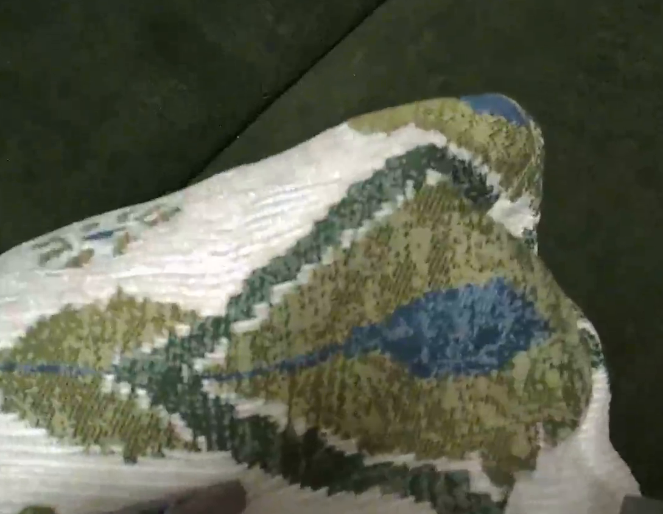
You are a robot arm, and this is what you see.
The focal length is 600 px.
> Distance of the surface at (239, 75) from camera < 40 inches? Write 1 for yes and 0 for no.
1
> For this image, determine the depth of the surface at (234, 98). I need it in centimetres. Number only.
45.0
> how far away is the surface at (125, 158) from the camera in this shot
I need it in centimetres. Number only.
44.1
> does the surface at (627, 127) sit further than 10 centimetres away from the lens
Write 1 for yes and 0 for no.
1
